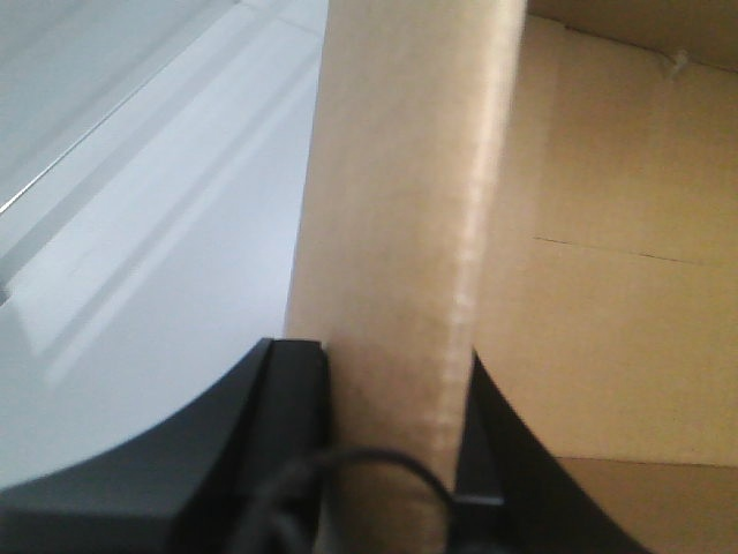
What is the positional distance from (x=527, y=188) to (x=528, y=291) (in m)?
0.06

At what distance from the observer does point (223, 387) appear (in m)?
0.09

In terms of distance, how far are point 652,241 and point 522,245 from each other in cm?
8.0

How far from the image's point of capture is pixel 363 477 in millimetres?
84

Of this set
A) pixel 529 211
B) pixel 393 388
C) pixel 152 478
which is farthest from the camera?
pixel 529 211

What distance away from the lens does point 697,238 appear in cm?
37.9

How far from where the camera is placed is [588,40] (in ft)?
1.18

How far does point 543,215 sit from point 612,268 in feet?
0.17

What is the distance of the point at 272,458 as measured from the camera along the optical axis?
7.6 centimetres

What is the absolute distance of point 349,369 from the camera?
96 millimetres

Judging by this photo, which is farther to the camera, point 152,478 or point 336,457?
point 336,457

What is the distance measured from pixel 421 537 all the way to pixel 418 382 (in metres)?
0.02

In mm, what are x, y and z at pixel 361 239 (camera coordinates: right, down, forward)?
(1, -2, 106)

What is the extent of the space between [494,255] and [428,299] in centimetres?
29.6

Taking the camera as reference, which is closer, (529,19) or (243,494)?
(243,494)

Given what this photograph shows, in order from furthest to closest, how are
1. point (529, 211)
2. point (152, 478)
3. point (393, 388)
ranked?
1. point (529, 211)
2. point (393, 388)
3. point (152, 478)

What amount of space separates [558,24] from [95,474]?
363 millimetres

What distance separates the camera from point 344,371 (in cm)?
9.8

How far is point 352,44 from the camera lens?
137 millimetres

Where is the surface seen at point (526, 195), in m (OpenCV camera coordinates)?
(0.106, -0.035, 0.356)

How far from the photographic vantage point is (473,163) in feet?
0.26

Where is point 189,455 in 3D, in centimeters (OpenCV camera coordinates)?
(-2.0, 2.4, 6.8)
